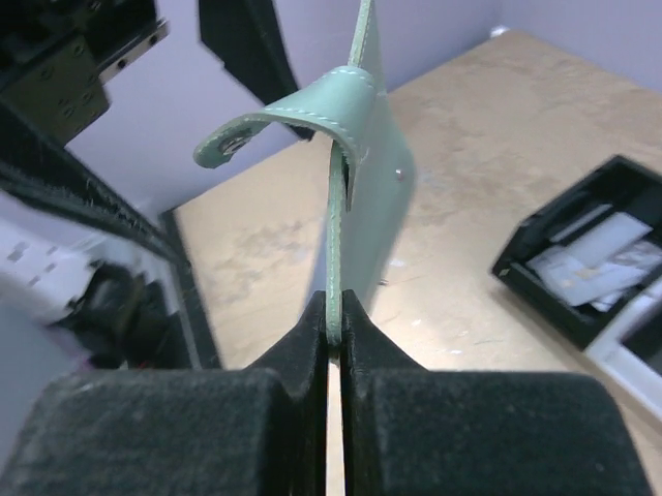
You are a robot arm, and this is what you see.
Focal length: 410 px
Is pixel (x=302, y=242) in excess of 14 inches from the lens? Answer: yes
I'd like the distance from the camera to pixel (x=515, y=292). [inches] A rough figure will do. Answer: 17 inches
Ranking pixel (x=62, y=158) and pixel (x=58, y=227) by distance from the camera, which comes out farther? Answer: pixel (x=58, y=227)
